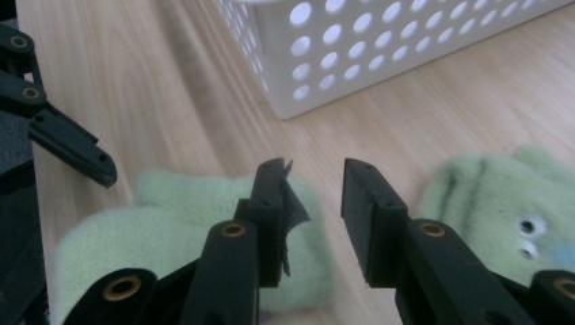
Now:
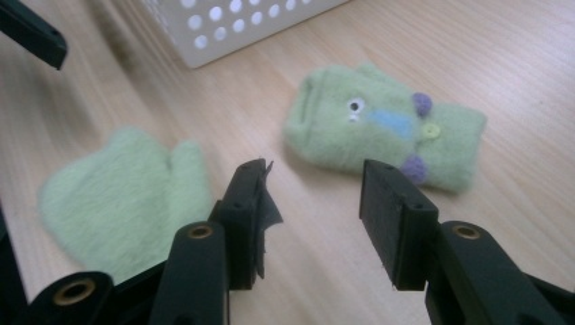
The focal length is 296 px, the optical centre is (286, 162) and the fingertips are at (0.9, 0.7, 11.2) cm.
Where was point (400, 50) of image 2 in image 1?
[571, 118]
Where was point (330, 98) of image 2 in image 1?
[491, 210]
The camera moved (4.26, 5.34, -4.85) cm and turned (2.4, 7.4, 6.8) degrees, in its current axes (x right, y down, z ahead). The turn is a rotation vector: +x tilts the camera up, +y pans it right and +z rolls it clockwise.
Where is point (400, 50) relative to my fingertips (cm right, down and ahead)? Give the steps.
Match in image 1: (571, 118)
Lens distortion: small
With the camera's turn undone = (571, 118) rotated by (-2.4, -7.4, -6.8) degrees = (498, 107)
Shift in x = 498 - 400 = 98 px
Pixels from centre = 498 - 286 = 212 px
Depth = (focal length · move right - pixels from centre · move ahead) / shift = (296 · 4.26 - 212 · (-4.85)) / 98 = (1260.96 - (-1028.2)) / 98 = 2289.16 / 98 = 23.4 cm
Right of the camera = (x - centre x) · depth / focal length = (400 - 286) · 23.4 / 296 = 9.0 cm
Down from the camera = (y - centre y) · depth / focal length = (50 - 162) · 23.4 / 296 = -8.9 cm
Offset = (right, down, depth) - fingertips = (9.0, -8.9, 23.4) - (0.9, 0.7, 11.2) = (8.1, -9.6, 12.2) cm
Would the fingertips close on that exact spot? no
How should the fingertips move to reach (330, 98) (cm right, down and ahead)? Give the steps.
Match in image 1: (491, 210)
Lens distortion: small
With the camera's turn undone = (491, 210) rotated by (-2.4, -7.4, -6.8) degrees = (444, 198)
Shift in x = 444 - 330 = 114 px
Pixels from centre = 444 - 286 = 158 px
Depth = (focal length · move right - pixels from centre · move ahead) / shift = (296 · 4.26 - 158 · (-4.85)) / 114 = (1260.96 - (-766.3)) / 114 = 2027.26 / 114 = 17.8 cm
Right of the camera = (x - centre x) · depth / focal length = (330 - 286) · 17.8 / 296 = 2.6 cm
Down from the camera = (y - centre y) · depth / focal length = (98 - 162) · 17.8 / 296 = -3.8 cm
Offset = (right, down, depth) - fingertips = (2.6, -3.8, 17.8) - (0.9, 0.7, 11.2) = (1.7, -4.5, 6.6) cm
Would the fingertips close on that exact spot? no
